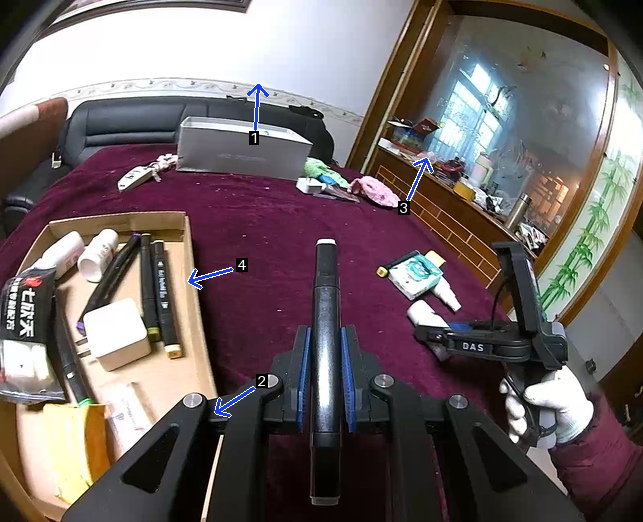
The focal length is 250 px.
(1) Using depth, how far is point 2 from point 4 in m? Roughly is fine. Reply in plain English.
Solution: It comes to 0.16 m.
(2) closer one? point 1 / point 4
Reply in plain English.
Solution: Point 4, I think.
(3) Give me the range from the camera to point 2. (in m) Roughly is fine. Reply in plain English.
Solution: 0.06 m.
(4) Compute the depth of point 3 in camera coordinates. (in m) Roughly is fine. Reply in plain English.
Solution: Estimated at 1.16 m.
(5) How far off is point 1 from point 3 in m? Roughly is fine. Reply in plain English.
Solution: roughly 1.17 m
